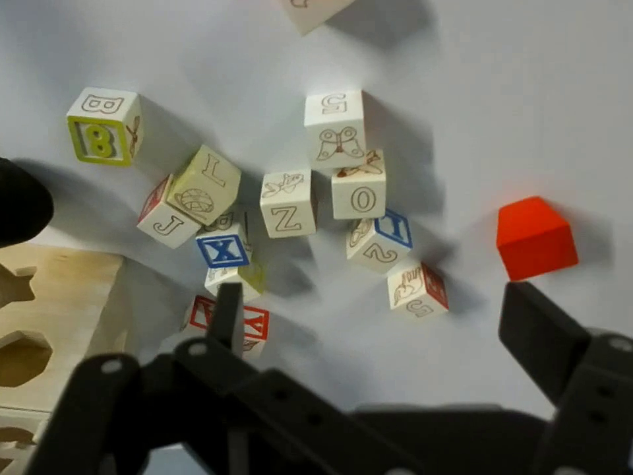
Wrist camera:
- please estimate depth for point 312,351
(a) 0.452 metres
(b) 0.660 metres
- (a)
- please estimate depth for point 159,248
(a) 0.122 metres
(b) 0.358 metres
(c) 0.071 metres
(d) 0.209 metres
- (b)
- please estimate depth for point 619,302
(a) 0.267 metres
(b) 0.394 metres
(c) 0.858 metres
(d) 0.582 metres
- (b)
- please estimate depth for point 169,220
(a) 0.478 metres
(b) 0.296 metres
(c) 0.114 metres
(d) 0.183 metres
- (b)
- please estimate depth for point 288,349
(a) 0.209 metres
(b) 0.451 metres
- (b)
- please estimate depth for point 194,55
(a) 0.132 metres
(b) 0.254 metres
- (b)
